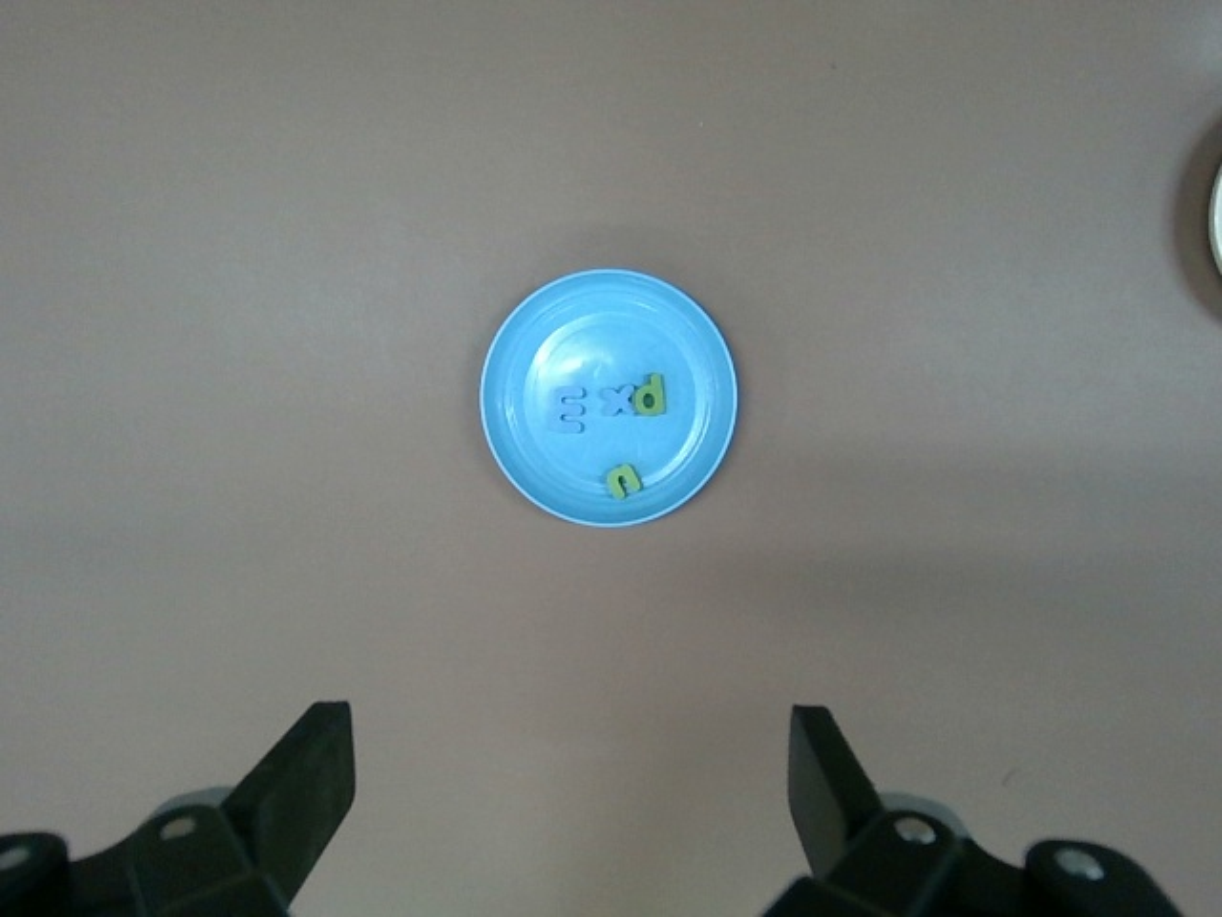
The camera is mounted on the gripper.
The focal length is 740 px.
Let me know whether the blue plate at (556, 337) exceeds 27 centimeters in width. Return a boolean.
False

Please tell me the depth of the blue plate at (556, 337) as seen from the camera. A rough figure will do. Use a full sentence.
Looking through the camera, the blue plate at (556, 337) is about 23 inches away.

